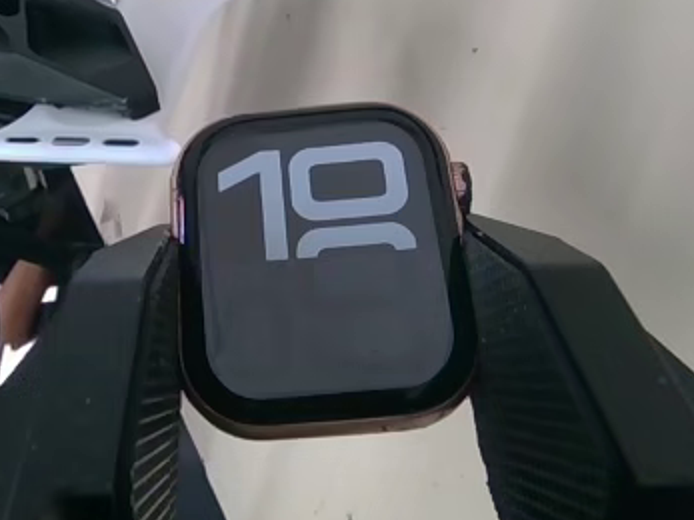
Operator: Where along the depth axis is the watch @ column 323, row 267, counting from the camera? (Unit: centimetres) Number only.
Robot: 9.4
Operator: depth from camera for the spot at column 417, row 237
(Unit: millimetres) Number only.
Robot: 96
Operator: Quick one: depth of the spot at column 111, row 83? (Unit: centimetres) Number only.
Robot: 11.2
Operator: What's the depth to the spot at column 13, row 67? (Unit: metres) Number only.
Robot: 0.112
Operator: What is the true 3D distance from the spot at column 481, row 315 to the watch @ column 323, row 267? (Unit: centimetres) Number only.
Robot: 1.8
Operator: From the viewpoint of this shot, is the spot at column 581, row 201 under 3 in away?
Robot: No
